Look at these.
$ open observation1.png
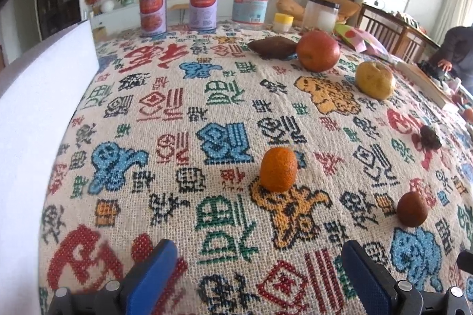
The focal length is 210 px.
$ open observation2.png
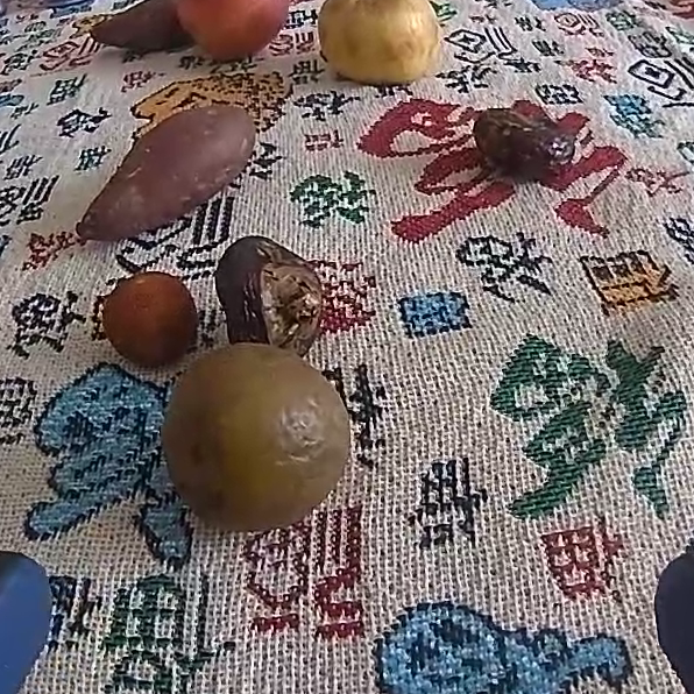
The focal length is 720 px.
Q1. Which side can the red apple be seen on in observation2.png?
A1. Left

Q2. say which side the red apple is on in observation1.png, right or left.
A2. Right

